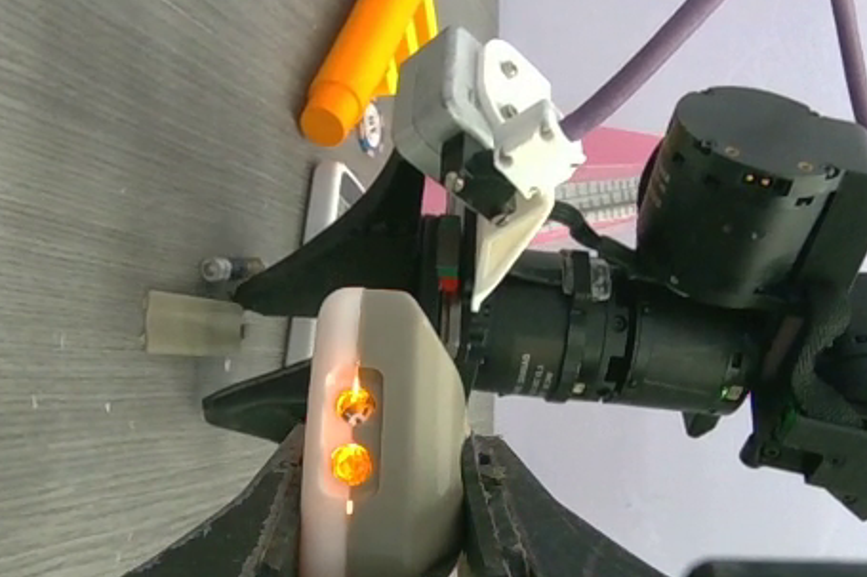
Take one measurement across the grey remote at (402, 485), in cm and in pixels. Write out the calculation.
True size ≈ 2.1 cm
Edge pixels: (299, 478), (459, 489)
Size in pixels = √((459 − 299)² + (489 − 478)²) = 160 px
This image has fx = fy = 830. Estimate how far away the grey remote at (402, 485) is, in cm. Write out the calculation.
Depth = focal length × true size ÷ size in pixels = 830 × 2.1 ÷ 160 = 10.9 cm
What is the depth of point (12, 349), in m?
0.25
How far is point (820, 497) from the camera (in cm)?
79.3
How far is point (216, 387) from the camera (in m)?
0.36
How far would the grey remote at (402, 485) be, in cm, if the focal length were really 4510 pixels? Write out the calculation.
Depth = focal length × true size ÷ size in pixels = 4510 × 2.1 ÷ 160 = 59.2 cm
